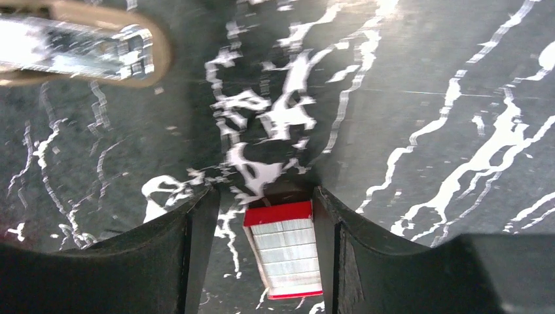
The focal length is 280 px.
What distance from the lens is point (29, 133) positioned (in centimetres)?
13.2

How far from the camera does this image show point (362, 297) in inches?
2.46

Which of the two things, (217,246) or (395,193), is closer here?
(395,193)

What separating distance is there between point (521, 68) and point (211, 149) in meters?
0.14

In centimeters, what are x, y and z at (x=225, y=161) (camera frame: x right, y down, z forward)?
(-2.6, 0.1, 14.1)

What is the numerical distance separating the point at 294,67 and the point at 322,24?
1.9cm

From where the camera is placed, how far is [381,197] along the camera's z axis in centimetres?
15.3

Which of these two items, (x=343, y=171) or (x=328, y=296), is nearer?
(x=328, y=296)

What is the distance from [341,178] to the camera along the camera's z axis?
0.15 meters

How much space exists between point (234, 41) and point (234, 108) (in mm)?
28

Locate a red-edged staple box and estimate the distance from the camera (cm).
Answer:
(286,250), 15.9 cm

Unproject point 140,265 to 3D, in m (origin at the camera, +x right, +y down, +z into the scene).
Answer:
(-0.031, 0.024, 0.063)

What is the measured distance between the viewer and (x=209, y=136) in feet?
0.44

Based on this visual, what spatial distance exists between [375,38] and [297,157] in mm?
62

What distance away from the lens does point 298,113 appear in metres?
0.13

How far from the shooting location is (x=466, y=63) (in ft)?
0.38

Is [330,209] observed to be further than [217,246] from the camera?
No

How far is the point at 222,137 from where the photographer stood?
0.13m
